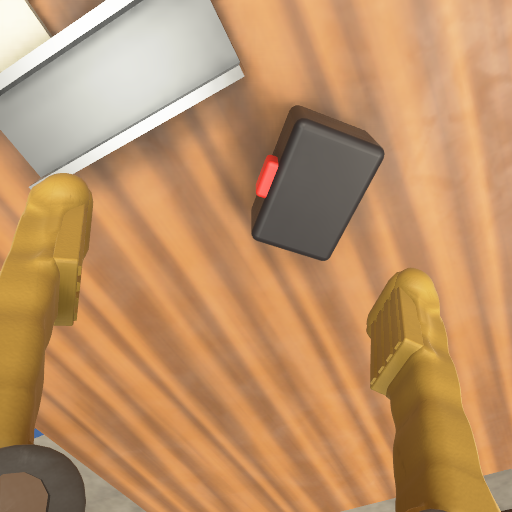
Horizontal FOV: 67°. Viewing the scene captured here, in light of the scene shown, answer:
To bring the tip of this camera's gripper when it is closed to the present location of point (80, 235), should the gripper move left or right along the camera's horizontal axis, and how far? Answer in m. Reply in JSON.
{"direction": "left", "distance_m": 0.041}

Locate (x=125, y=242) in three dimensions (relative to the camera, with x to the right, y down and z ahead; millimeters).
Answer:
(-111, -11, 332)

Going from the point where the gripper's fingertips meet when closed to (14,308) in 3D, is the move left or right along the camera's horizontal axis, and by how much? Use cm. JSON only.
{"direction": "left", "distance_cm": 4.3}

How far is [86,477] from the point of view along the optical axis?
193.1 centimetres

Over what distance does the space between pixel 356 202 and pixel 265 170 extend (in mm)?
64

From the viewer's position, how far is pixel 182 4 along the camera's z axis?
0.236m

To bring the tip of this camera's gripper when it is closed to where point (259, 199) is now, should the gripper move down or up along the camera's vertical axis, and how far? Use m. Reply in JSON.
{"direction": "up", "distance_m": 0.042}

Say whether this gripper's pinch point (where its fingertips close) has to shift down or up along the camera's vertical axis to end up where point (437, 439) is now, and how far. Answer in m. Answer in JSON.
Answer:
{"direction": "down", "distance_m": 0.038}

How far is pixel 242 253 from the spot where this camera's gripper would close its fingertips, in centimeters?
20.3

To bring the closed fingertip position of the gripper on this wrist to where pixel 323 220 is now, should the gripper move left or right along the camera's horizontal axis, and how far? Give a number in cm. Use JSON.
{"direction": "right", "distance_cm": 5.0}

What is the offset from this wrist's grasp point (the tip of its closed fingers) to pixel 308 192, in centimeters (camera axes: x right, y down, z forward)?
(3.9, -4.2, 12.0)

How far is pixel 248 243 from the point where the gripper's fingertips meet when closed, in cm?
19.8

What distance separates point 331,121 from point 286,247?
0.090 metres

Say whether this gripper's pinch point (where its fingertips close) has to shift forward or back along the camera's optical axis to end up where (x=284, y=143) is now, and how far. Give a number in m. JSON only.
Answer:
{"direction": "forward", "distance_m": 0.115}

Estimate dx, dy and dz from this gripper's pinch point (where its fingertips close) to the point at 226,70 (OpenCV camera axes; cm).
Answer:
(-1.5, -11.9, 11.4)

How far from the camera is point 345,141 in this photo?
9.39 inches

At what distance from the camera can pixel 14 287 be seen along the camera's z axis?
0.264ft

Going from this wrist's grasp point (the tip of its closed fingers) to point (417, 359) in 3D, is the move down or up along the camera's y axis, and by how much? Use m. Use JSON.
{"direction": "down", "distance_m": 0.027}

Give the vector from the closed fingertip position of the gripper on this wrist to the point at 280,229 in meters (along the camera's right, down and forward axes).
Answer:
(0.021, -0.019, 0.134)

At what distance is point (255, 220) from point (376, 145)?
92 millimetres
